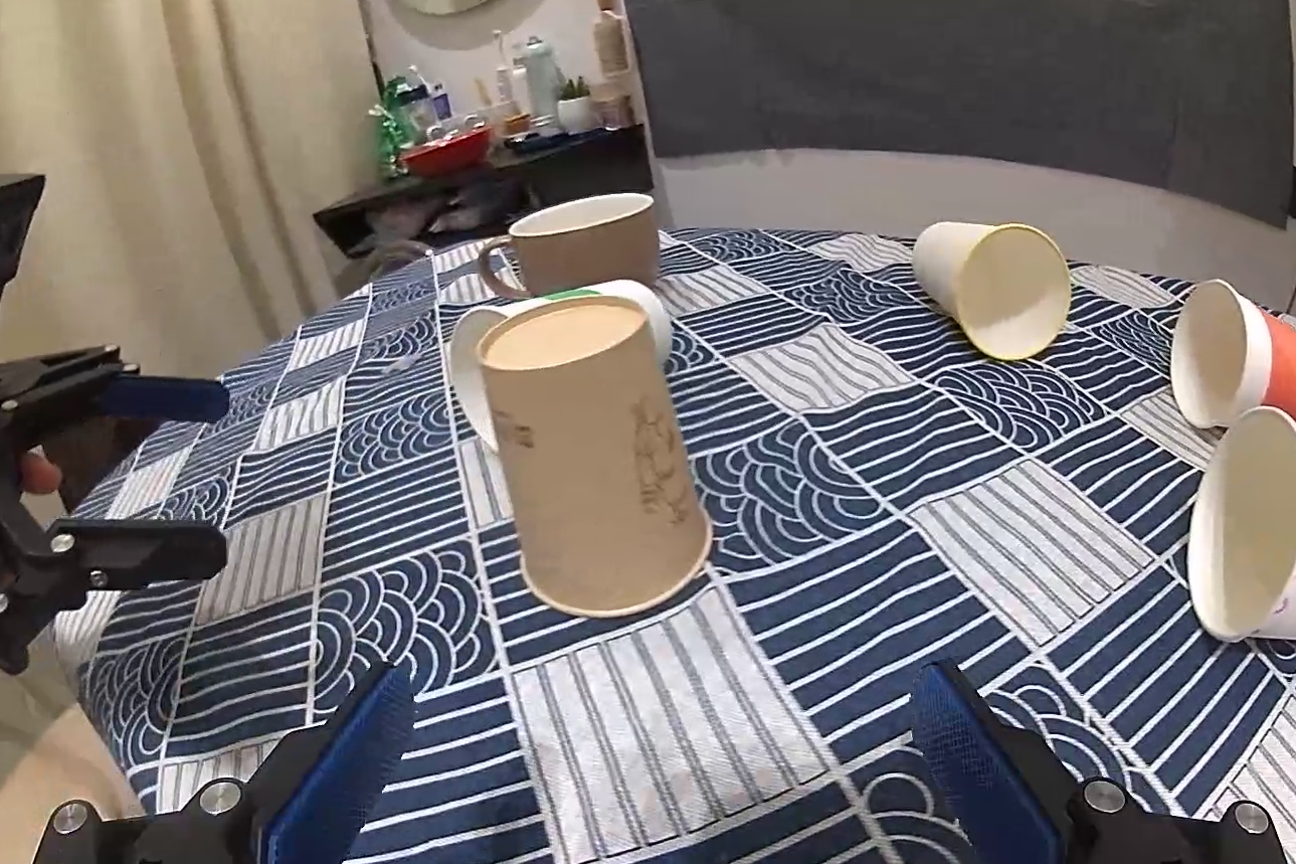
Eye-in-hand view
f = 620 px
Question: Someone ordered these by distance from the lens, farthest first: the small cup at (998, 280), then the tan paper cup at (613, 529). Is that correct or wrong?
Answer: correct

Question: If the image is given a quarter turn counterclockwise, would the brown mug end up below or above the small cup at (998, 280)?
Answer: below

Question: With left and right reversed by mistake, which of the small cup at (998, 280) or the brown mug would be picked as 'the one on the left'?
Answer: the small cup

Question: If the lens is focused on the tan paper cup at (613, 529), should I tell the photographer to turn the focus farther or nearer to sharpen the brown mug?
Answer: farther

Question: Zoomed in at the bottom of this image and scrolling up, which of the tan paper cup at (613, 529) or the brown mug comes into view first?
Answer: the tan paper cup

